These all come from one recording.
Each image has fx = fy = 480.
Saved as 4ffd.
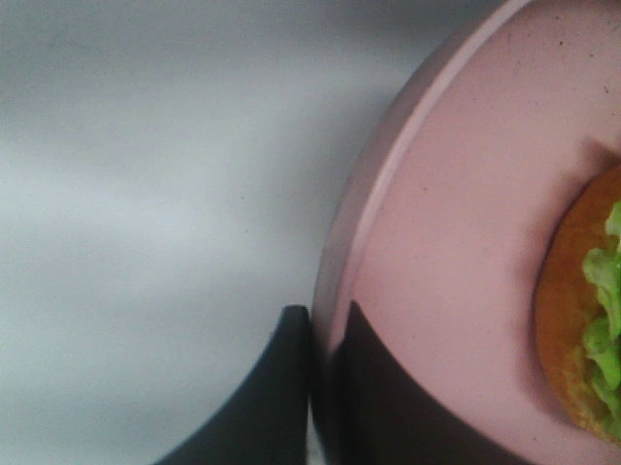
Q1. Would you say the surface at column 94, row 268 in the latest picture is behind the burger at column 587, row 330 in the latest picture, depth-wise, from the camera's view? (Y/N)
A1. Y

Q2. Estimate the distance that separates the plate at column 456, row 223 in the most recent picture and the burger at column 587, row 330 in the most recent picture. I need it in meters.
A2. About 0.048 m

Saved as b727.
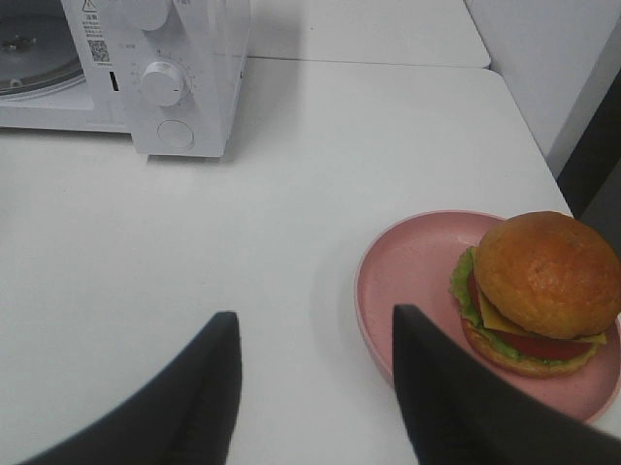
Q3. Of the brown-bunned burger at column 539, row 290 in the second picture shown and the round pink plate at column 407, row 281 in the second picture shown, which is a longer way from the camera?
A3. The round pink plate

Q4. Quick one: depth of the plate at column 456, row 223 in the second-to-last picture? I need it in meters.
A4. About 0.136 m

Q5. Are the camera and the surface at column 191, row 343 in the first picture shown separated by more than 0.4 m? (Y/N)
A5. N

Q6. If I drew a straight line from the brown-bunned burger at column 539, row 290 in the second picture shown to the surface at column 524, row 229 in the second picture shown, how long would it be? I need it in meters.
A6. About 0.047 m

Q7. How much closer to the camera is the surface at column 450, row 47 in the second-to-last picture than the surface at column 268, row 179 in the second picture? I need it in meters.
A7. 0.415 m

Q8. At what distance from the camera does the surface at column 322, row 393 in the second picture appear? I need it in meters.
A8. About 0.360 m

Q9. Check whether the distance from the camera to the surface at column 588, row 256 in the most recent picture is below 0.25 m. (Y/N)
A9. N

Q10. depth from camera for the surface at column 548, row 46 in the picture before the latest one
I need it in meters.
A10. About 0.130 m

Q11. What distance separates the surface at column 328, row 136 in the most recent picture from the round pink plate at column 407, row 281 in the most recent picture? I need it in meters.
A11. About 0.222 m

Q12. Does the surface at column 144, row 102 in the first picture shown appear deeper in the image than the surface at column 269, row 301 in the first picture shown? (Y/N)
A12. N

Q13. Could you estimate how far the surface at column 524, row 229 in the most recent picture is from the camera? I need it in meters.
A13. About 0.346 m

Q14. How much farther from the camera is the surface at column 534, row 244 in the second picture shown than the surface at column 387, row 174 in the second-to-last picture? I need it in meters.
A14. 0.237 m

